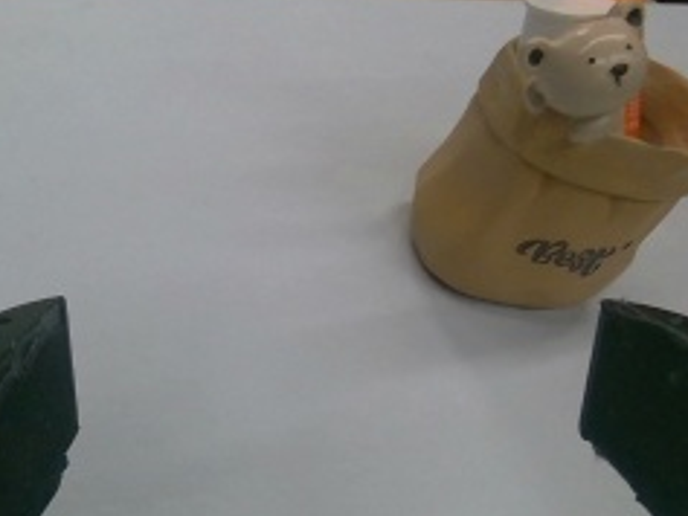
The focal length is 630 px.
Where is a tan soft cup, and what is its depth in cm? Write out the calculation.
Location: (538, 207)
Edge pixels: (465, 113), (645, 235)
Apparent size = √((645 - 465)² + (235 - 113)²) = 217 px
True size ≈ 7.4 cm
Depth = focal length · true size / apparent size = 630 · 7.4 / 217 = 21.5 cm
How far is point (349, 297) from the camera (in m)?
0.231
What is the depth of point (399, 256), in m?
0.250
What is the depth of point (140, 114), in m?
0.276
